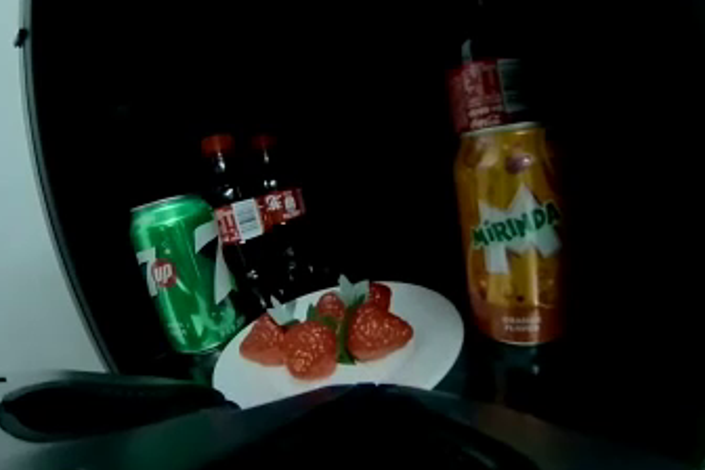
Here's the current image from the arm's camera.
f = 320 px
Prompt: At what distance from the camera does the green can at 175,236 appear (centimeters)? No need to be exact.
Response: 19 cm

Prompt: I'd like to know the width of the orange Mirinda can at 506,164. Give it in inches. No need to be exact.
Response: 2 in

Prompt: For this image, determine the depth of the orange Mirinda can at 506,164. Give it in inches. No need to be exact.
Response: 5 in

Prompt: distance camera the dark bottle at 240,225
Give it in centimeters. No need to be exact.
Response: 24 cm

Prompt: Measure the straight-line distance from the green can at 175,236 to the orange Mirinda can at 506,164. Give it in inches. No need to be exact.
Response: 8 in

